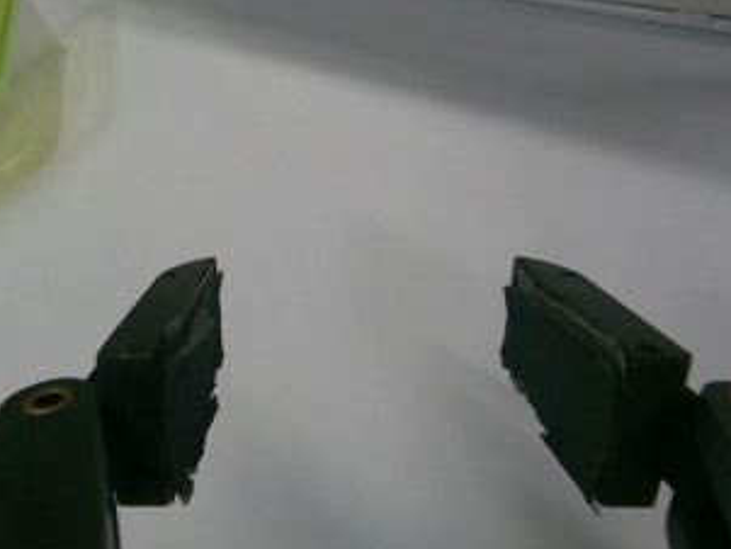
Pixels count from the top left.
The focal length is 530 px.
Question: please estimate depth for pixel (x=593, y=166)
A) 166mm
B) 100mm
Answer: A

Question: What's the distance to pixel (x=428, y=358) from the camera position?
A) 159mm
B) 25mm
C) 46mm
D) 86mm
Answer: A

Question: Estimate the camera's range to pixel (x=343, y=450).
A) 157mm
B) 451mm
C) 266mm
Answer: A

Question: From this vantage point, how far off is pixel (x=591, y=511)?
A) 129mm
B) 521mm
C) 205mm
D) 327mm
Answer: A

